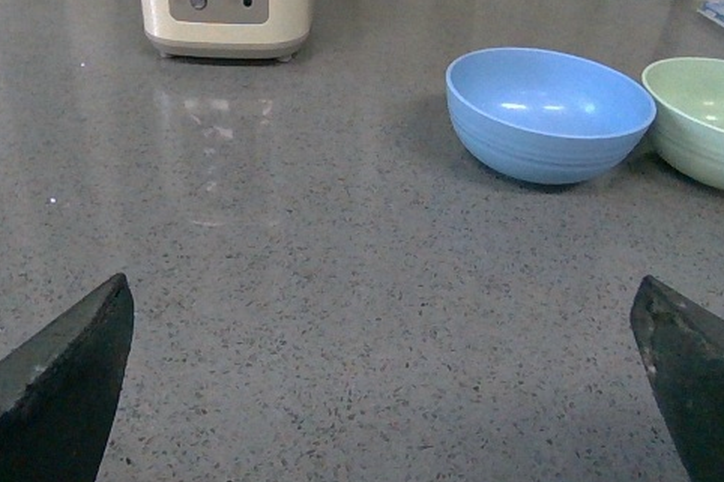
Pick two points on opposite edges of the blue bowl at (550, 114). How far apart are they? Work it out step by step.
Actual size ~ 11.9 cm
Edge pixels: (446, 98), (644, 137)
Size in the image = sqrt((644 - 446)**2 + (137 - 98)**2) = 202 px
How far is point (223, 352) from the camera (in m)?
0.272
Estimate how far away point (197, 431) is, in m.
0.238
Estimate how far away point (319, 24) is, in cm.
65.1
